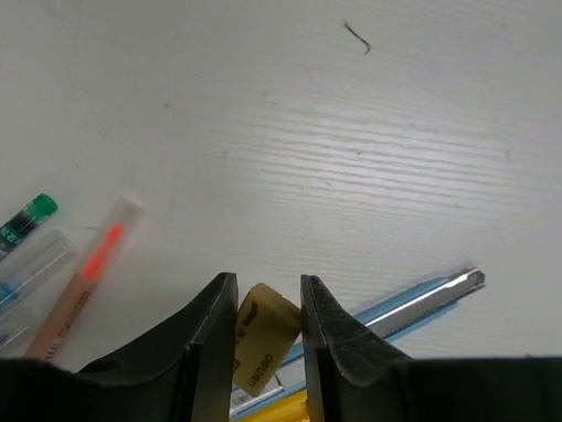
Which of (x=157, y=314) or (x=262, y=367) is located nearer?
(x=262, y=367)

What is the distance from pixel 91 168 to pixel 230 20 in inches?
3.71

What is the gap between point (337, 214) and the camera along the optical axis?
0.209 m

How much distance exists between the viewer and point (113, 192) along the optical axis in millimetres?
198

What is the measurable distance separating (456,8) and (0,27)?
0.705 feet

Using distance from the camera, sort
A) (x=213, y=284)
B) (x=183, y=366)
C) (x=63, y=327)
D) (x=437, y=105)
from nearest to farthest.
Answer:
(x=183, y=366) → (x=213, y=284) → (x=63, y=327) → (x=437, y=105)

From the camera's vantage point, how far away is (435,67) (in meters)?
0.217

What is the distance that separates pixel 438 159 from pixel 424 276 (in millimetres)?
59

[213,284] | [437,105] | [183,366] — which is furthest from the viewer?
[437,105]

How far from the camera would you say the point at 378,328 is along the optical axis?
204 mm

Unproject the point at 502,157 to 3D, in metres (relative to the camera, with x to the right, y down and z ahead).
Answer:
(0.113, -0.027, 0.219)

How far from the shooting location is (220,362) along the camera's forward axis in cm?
10.4

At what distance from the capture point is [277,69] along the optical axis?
0.209 metres

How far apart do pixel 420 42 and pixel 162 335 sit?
192 mm

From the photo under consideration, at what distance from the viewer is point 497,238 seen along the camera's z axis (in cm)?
21.8

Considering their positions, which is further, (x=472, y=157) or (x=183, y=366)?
(x=472, y=157)

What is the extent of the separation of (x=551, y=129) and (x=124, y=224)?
0.218m

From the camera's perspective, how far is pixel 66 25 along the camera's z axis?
199mm

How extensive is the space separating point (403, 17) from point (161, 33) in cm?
11.7

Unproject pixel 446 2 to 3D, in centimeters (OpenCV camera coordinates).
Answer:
(8.3, -10.4, 22.0)

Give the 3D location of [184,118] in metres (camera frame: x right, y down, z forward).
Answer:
(-0.044, -0.042, 0.203)

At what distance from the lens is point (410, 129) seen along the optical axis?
215 millimetres

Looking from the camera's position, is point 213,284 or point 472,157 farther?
point 472,157
